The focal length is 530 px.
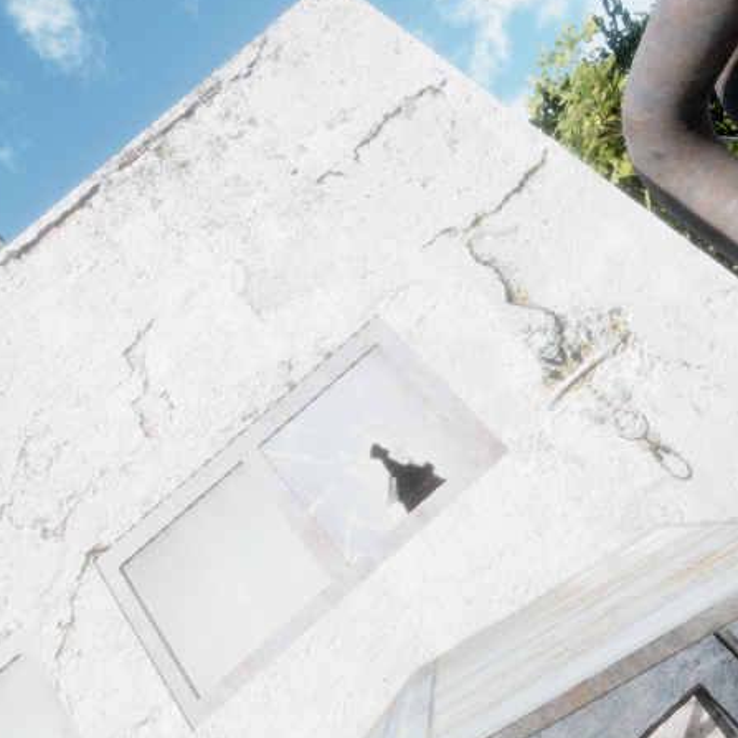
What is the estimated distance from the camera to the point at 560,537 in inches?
129

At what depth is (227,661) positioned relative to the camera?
29.7ft

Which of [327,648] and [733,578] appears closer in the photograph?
[733,578]

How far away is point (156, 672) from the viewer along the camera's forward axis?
3.35 metres

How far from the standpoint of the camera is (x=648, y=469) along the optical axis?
10.9 ft

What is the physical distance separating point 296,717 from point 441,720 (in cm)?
158

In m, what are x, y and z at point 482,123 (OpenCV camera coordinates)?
(0.87, -1.90, 4.20)

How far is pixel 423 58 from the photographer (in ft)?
14.7

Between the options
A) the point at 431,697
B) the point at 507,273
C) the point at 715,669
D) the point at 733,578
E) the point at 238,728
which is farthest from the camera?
the point at 507,273

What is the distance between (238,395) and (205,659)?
20.9 meters

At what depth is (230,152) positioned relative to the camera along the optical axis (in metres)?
4.49

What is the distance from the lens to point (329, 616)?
3.31 m

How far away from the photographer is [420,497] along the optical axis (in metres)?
21.1

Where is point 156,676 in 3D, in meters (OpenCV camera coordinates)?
(-1.40, 2.02, 3.35)

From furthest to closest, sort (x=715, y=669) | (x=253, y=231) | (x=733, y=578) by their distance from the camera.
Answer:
(x=253, y=231) > (x=715, y=669) > (x=733, y=578)

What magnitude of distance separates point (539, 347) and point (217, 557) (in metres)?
12.0

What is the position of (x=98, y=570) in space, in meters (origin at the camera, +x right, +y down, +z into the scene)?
(-1.92, 1.43, 3.61)

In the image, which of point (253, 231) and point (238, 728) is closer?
point (238, 728)

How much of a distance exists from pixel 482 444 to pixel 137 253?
10.3ft

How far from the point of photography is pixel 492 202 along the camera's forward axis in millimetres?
3994

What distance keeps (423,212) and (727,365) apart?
7.42 ft

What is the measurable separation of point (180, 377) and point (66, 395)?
0.97 metres

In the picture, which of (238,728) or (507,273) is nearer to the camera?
(238,728)
